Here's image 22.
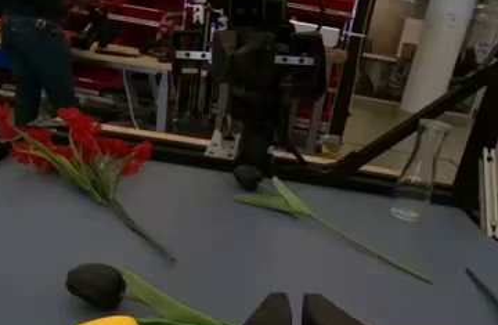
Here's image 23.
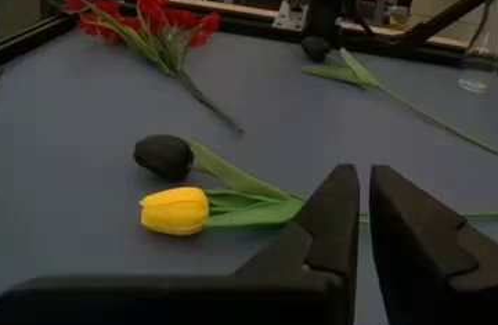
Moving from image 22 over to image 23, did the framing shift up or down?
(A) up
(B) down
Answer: (B) down
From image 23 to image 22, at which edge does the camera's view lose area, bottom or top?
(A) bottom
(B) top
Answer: (A) bottom
